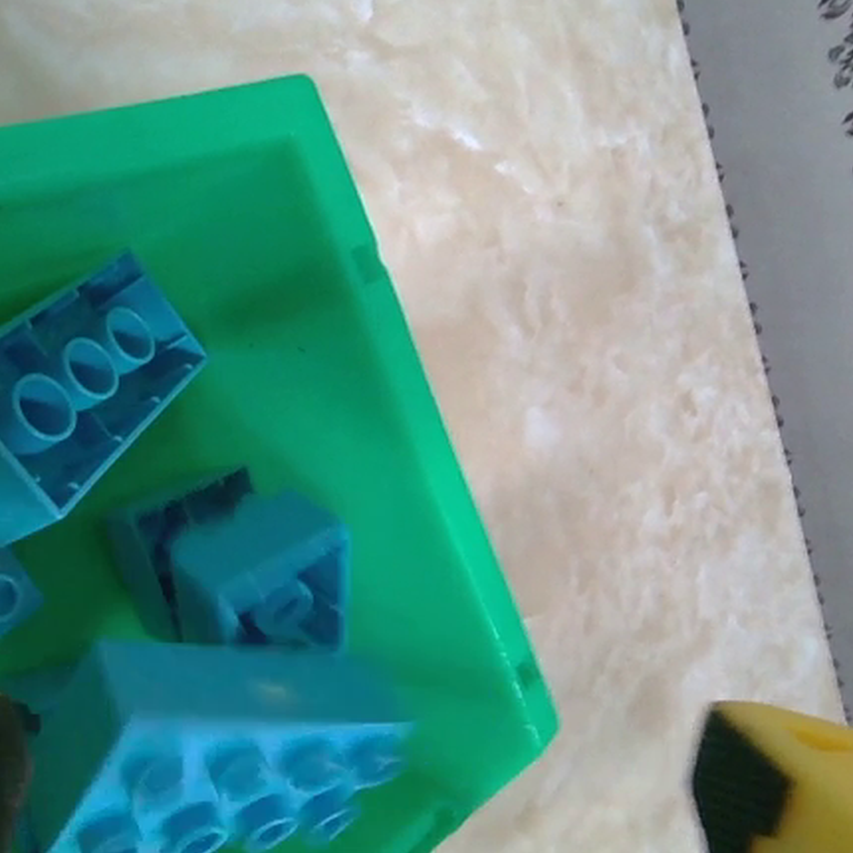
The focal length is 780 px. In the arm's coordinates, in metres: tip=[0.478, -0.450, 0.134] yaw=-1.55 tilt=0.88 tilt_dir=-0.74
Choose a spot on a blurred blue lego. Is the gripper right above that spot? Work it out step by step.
Blurred blue lego: at (223, 764)
Spot straight below the gripper: (178, 686)
Error right in the image ≈ 0.010 m
Error up in the image ≈ -0.014 m
Image right, in the arm's axes = (cos(yaw), sin(yaw)) = (cos(-1.55), sin(-1.55)) = (0.021, -1.000)
Image up, in the arm's axes = (-sin(yaw), cos(yaw)) = (1.000, 0.021)
Move = error right × image right + error up × image up = 0.010 × (0.021, -1.000) + (-0.014) × (1.000, 0.021) = (-0.014, -0.010) m
Target = tip + move = (0.478, -0.450) + (-0.014, -0.010) = (0.464, -0.460) m
Length of the move = √((-0.014)² + (-0.010)²) = 0.017 m
Lined up (within 0.02 m)? 0.017 < 0.02, so yes
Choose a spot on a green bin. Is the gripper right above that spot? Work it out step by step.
Green bin: at (399, 365)
Spot straight below the gripper: (178, 686)
Error right in the image ≈ 0.035 m
Error up in the image ≈ 0.057 m
Image right, in the arm's axes = (cos(yaw), sin(yaw)) = (cos(-1.55), sin(-1.55)) = (0.021, -1.000)
Image up, in the arm's axes = (-sin(yaw), cos(yaw)) = (1.000, 0.021)
Move = error right × image right + error up × image up = 0.035 × (0.021, -1.000) + 0.057 × (1.000, 0.021) = (0.058, -0.034) m
Target = tip + move = (0.478, -0.450) + (0.058, -0.034) = (0.536, -0.484) m
Length of the move = √(0.058² + (-0.034)²) = 0.067 m
Lined up (within 0.02 m)? 0.067 ≥ 0.02, so no
